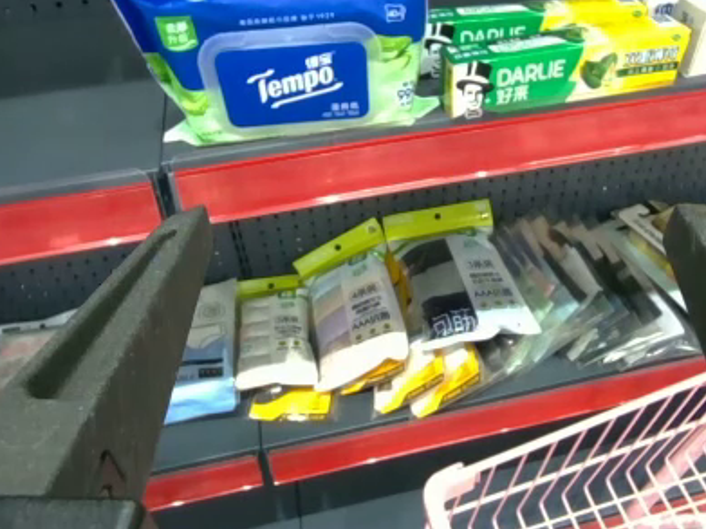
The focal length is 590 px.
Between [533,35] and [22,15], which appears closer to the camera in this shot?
[533,35]

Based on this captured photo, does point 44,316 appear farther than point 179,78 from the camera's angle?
Yes

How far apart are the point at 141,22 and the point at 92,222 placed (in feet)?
0.465

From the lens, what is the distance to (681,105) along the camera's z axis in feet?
1.493

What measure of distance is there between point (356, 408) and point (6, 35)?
58.5cm

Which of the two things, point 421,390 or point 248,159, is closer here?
point 248,159

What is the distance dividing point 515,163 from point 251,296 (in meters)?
0.487

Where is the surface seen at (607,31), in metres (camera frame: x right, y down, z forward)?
(0.192, -0.175, 0.426)

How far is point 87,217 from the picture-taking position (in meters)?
0.421

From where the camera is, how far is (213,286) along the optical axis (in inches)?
32.95

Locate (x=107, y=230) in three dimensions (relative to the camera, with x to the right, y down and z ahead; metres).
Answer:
(-0.171, -0.024, 0.427)

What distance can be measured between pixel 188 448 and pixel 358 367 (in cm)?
23.3

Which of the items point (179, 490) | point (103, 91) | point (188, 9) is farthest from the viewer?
point (179, 490)

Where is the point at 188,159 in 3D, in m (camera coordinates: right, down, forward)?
(-0.112, -0.072, 0.416)

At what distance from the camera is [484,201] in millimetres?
880

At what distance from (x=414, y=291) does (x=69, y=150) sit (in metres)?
0.478

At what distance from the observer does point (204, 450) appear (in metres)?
0.756

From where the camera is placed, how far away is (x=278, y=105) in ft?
1.333

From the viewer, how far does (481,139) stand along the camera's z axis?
44.3 centimetres

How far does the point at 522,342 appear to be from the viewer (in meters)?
0.833

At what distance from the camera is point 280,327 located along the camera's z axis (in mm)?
804

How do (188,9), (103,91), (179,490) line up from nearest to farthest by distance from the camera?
(188,9)
(103,91)
(179,490)

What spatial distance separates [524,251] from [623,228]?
20.3 cm
